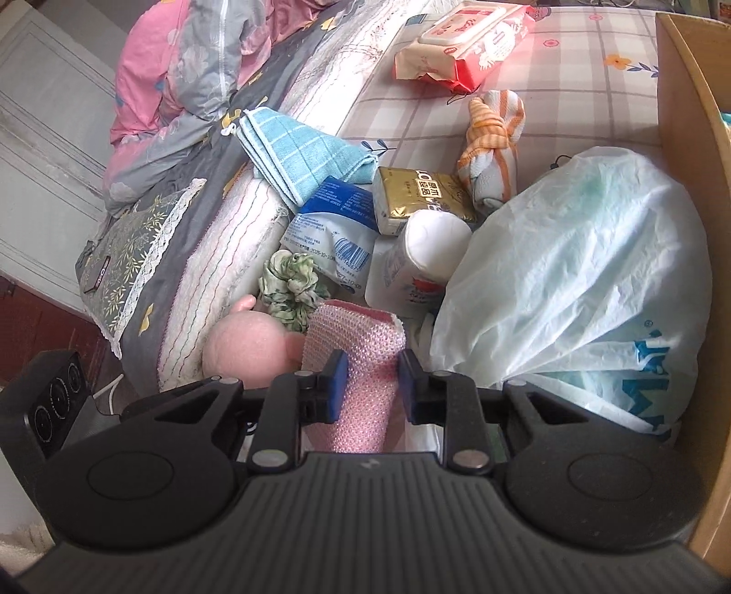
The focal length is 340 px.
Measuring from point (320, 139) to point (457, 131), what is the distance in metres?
0.15

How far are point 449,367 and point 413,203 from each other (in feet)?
0.47

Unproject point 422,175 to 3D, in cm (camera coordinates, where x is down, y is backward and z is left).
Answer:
(-8.3, -26.1, -4.1)

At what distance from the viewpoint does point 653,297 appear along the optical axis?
0.322ft

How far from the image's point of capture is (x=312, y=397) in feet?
0.31

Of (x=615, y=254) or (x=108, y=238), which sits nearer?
(x=615, y=254)

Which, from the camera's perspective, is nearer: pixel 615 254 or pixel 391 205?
pixel 615 254

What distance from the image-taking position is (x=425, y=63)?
1.126 feet

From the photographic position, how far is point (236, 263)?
1.117 feet

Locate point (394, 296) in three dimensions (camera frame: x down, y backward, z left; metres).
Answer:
(0.012, -0.231, -0.016)

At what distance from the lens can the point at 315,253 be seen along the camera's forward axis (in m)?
0.30

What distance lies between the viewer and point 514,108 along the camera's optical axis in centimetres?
25.7

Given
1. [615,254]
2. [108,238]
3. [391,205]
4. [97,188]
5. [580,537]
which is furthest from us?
[97,188]

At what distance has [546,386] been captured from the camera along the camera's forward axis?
10.6 centimetres

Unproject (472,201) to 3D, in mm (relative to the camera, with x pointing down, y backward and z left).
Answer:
(-60, -250, -78)

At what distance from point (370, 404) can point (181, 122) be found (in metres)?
0.96

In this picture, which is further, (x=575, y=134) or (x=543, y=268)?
(x=575, y=134)

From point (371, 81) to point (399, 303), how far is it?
36.8cm

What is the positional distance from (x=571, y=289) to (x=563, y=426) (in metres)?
0.07

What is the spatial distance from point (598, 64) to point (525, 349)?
0.36 m

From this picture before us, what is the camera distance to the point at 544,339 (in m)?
0.11

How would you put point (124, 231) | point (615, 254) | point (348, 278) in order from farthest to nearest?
1. point (124, 231)
2. point (348, 278)
3. point (615, 254)

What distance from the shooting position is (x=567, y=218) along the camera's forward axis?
0.398 feet
